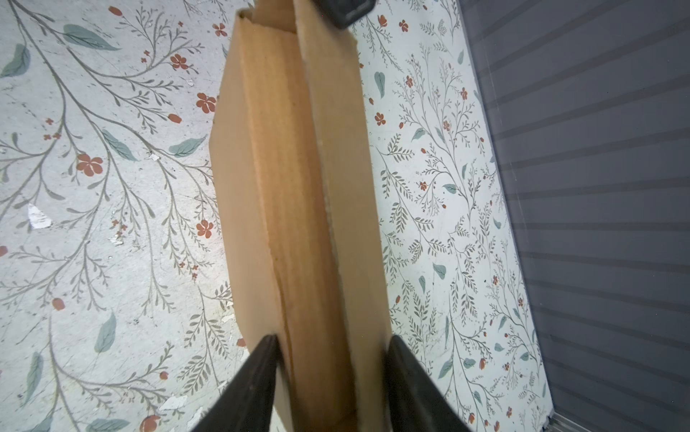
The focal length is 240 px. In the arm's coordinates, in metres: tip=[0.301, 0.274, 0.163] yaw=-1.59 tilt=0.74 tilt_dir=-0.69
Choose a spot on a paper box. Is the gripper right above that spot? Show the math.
Paper box: pixel (291, 187)
Going straight down, the gripper lands at: (329, 349)
Error right in the picture ≈ -0.020 m
Error up in the picture ≈ 0.057 m
Picture right, in the arm's axes = (cos(yaw), sin(yaw)) = (cos(-1.59), sin(-1.59)) = (-0.019, -1.000)
Picture up, in the arm's axes = (-sin(yaw), cos(yaw)) = (1.000, -0.019)
Move = error right × picture right + error up × picture up = -0.020 × (-0.019, -1.000) + 0.057 × (1.000, -0.019) = (0.057, 0.019) m
New position = tip + move = (0.301, 0.274) + (0.057, 0.019) = (0.358, 0.293) m
Length of the move = √(0.057² + 0.019²) = 0.060 m
Lined up (within 0.02 m)? 0.060 ≥ 0.02, so no
